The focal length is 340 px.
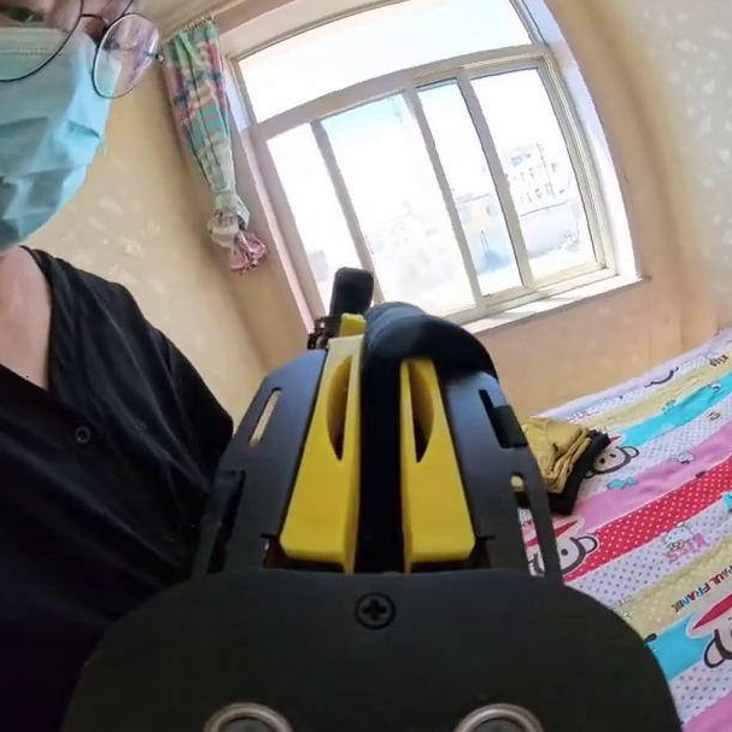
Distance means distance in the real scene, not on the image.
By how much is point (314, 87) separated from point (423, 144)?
0.78 meters

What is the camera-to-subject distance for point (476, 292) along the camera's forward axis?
1.86 m

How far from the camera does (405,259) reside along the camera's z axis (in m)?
1.91

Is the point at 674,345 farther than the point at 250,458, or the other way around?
the point at 674,345

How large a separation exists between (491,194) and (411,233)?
0.53 meters

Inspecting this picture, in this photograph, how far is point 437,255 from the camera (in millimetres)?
1875

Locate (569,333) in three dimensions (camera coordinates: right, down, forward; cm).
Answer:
(109.7, -16.7, 161.1)

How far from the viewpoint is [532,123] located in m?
1.56

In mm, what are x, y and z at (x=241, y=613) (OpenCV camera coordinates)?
(-21, 41, 45)

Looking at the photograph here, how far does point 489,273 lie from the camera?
6.137 feet

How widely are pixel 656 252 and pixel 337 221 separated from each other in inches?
74.54

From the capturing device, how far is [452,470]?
0.07 metres

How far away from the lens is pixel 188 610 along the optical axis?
0.144 feet

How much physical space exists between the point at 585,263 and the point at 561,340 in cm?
61.2

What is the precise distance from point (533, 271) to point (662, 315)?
847 mm

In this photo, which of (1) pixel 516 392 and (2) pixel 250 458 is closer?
(2) pixel 250 458

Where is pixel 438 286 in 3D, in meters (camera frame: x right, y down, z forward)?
(0.429, -0.470, 1.928)

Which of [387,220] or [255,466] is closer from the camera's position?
[255,466]

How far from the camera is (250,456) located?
3.06 inches

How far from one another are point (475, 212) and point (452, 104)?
700 millimetres

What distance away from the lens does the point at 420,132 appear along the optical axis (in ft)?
5.45
